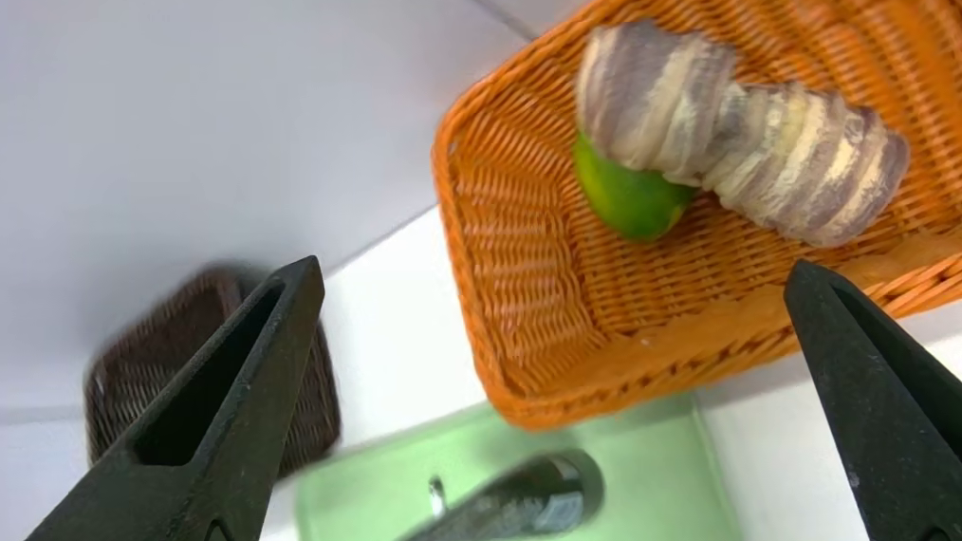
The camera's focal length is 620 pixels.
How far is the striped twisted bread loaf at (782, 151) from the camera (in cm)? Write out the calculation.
True span ≈ 14.6 cm
Edge pixels: (581, 65), (892, 199)
Apparent span = sqrt((892 - 581)^2 + (199 - 65)^2) = 339 px
Distance from the camera = focal length * true span / apparent span = 620 * 14.6 / 339 = 26.7 cm
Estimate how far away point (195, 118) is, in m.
0.34
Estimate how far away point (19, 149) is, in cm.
33.5
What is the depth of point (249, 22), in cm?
28.7
